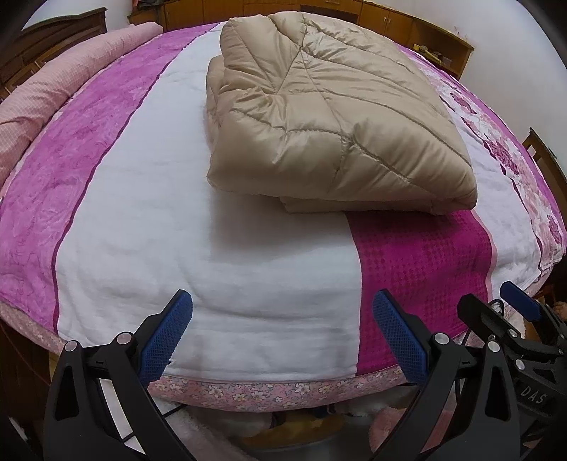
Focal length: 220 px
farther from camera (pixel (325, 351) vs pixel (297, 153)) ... pixel (325, 351)
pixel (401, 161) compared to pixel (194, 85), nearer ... pixel (401, 161)
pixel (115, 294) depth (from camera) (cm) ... 13.7
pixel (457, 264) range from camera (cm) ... 15.8
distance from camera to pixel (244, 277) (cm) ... 14.9
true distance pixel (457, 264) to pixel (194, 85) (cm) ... 47.2
